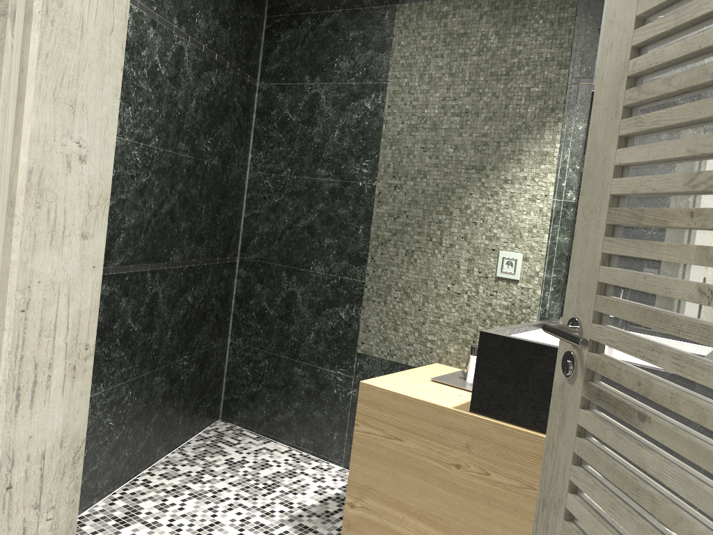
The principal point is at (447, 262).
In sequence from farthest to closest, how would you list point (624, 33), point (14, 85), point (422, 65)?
point (422, 65) → point (624, 33) → point (14, 85)

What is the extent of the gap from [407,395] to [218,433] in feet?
6.03

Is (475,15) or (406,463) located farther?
(475,15)

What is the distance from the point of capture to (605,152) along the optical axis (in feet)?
4.60

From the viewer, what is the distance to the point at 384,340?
3345mm

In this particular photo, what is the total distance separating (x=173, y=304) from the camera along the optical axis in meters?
3.18

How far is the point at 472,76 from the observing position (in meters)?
3.10

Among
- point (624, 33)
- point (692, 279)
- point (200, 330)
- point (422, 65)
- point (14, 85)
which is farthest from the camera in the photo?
point (200, 330)

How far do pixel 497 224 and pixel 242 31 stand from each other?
194cm

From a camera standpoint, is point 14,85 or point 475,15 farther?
point 475,15

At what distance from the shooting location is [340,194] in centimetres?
352

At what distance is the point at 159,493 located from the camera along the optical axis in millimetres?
2902

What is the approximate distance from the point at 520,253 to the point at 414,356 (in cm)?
82

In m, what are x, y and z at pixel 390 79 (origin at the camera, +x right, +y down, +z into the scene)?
(-0.32, -1.02, 3.36)

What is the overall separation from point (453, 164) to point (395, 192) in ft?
1.27

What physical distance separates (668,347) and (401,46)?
8.69 ft

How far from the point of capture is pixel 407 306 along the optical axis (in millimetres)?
3269

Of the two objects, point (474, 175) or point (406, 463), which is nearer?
point (406, 463)

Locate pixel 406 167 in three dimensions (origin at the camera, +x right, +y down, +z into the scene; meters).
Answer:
(-0.22, -0.52, 3.29)

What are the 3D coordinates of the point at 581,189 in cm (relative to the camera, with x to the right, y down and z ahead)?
(33, -18, 149)

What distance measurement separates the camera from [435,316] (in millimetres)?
3180

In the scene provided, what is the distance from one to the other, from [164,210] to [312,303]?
996mm

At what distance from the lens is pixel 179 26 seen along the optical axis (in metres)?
2.89
